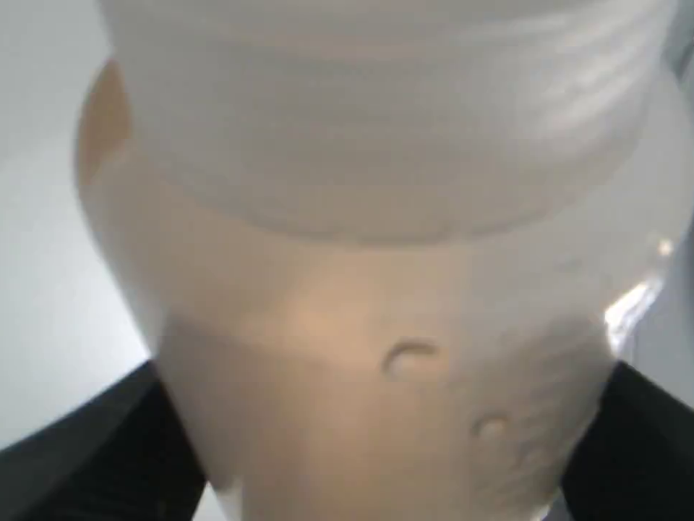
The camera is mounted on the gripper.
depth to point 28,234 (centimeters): 27
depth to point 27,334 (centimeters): 29
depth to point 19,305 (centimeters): 28
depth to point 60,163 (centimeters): 27
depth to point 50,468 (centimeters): 7
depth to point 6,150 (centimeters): 25
